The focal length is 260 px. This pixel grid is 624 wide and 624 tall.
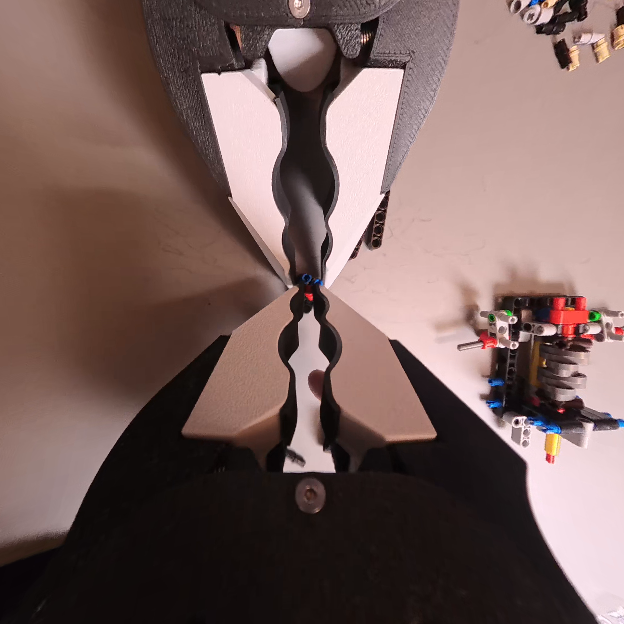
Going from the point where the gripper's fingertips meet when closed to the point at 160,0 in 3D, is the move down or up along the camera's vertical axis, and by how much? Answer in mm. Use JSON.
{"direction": "up", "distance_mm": 74}

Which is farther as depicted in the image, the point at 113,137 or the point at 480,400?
the point at 480,400

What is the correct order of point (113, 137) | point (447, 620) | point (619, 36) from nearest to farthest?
point (447, 620) → point (113, 137) → point (619, 36)

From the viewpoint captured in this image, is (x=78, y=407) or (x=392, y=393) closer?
(x=392, y=393)

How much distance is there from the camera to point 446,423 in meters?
0.07

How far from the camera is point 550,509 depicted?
0.21m

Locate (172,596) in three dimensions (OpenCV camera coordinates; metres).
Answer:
(-0.021, 0.042, 0.038)

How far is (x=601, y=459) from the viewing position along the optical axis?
0.681 ft

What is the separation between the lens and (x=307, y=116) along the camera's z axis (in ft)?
0.52

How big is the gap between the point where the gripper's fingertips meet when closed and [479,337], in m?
0.13

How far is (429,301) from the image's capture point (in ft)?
0.59

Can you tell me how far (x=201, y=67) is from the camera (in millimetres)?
84

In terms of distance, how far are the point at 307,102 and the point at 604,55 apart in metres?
0.20

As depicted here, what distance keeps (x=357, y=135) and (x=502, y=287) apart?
154 millimetres

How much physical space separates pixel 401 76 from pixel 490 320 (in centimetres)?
14.6

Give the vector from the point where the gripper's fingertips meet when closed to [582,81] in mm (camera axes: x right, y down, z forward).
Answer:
(183, -142, 25)

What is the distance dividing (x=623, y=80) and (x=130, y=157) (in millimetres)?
329

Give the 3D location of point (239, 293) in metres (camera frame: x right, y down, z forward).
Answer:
(-0.045, -0.012, 0.164)

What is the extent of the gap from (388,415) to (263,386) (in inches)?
1.40

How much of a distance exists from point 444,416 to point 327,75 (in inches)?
5.21

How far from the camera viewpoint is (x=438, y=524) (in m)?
0.05

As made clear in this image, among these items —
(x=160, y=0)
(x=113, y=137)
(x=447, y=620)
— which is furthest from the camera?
(x=113, y=137)

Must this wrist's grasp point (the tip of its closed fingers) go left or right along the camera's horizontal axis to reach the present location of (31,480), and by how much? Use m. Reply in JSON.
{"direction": "left", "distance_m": 0.170}

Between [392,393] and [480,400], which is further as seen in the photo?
[480,400]

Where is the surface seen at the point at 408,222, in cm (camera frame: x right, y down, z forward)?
(6.4, -5.9, 17.3)

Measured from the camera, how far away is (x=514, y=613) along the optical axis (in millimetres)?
37

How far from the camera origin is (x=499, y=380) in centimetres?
18.3
